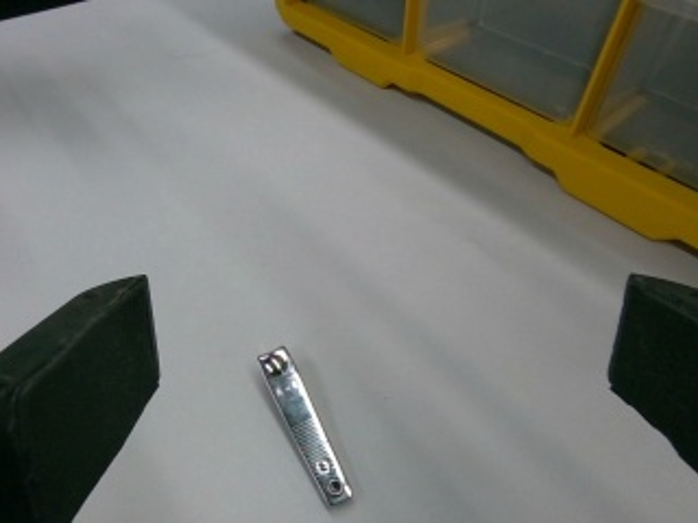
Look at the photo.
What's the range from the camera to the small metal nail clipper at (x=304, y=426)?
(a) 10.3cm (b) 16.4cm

(b)

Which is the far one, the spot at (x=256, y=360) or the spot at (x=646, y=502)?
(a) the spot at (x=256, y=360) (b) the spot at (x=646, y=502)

(a)

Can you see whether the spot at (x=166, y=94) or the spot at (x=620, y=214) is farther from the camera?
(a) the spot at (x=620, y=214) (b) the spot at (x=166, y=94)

(b)

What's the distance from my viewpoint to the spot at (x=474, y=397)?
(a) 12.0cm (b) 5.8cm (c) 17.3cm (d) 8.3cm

(c)

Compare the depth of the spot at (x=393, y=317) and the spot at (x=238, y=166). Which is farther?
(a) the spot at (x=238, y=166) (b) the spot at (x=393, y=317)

(a)

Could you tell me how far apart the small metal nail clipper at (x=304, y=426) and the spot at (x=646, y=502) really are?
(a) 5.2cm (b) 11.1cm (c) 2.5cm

(b)

